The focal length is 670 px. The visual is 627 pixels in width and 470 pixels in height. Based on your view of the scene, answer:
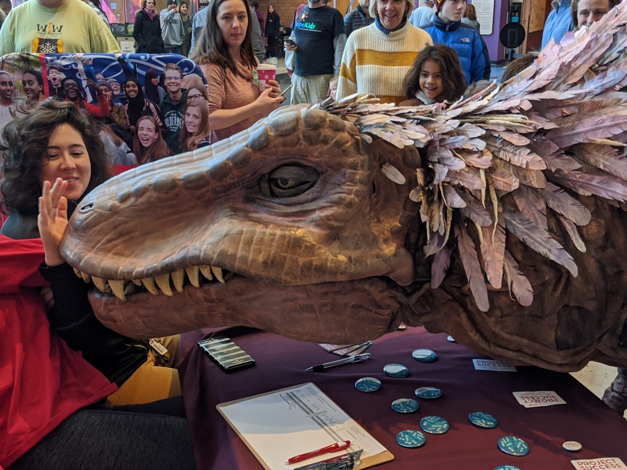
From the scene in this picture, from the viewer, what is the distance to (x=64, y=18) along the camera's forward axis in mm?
3568

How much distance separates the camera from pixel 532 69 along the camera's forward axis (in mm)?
1667

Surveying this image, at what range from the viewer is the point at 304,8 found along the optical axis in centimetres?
640

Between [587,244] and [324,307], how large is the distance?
57 centimetres

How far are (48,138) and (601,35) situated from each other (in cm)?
166

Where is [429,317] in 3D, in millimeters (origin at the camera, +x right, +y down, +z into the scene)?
(268, 192, 1582)

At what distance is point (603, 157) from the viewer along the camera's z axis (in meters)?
1.42

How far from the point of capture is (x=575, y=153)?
146cm

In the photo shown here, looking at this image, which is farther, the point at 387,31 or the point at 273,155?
the point at 387,31

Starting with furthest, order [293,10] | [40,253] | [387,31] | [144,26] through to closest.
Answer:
[293,10]
[144,26]
[387,31]
[40,253]

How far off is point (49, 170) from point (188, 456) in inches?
42.6

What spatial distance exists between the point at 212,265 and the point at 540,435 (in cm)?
84

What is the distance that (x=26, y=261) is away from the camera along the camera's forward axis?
1.73 meters

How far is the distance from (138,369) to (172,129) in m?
1.23

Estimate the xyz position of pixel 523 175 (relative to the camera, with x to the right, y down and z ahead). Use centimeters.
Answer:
(43, -12, 142)

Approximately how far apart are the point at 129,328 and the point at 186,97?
1576 mm

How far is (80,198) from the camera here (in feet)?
7.08

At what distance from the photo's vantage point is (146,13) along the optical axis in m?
9.75

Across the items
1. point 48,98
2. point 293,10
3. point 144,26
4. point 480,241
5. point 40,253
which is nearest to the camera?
point 480,241

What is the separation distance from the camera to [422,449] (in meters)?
1.50

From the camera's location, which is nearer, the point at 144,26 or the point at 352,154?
the point at 352,154

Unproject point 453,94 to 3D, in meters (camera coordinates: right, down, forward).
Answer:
(0.72, -0.72, 3.49)
